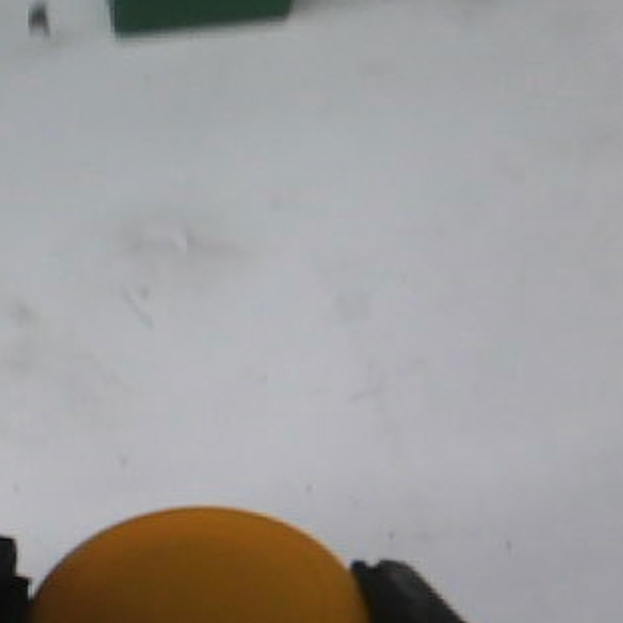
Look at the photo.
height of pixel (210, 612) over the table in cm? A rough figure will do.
Its height is 14 centimetres.

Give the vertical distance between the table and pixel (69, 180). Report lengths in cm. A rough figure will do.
Its height is 0 centimetres.

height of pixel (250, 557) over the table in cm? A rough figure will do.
Its height is 14 centimetres.

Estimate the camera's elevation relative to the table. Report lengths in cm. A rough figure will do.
The camera is at 24 centimetres.

